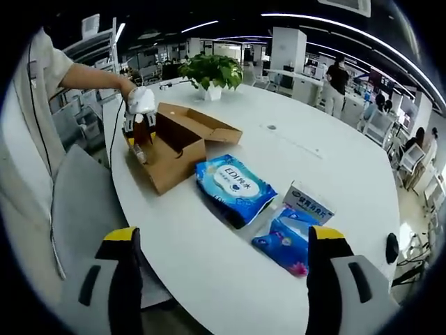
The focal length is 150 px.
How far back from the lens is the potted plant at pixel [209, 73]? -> 67.5 centimeters
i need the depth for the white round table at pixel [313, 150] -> 46.9 centimeters
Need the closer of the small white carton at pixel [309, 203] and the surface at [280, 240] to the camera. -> The surface at [280, 240]
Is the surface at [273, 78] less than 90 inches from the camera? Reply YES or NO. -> NO
